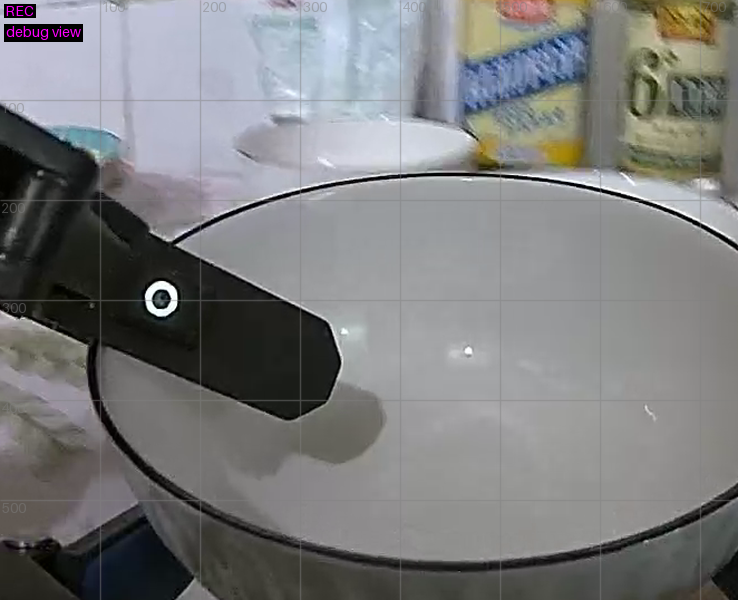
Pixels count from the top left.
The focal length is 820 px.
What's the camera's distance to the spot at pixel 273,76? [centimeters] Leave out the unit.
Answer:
50.3
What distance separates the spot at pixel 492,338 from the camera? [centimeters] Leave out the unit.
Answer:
16.9
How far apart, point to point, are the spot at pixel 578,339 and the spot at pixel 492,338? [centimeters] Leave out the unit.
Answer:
1.8
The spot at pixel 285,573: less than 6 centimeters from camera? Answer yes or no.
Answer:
No.
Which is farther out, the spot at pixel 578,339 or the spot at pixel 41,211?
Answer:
spot at pixel 578,339
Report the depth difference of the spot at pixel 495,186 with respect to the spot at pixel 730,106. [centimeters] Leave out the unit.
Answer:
-30.9
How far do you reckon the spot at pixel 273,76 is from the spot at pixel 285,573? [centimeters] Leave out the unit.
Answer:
45.1
